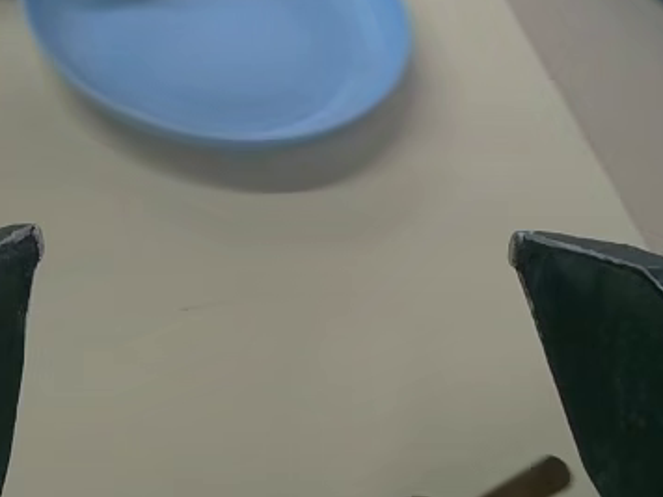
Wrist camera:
the spot at pixel (28, 136) depth from viewpoint: 302 mm
the spot at pixel (6, 337) distance to camera: 83 mm
farther item, the spot at pixel (82, 134) vs the spot at pixel (362, 92): The spot at pixel (362, 92)
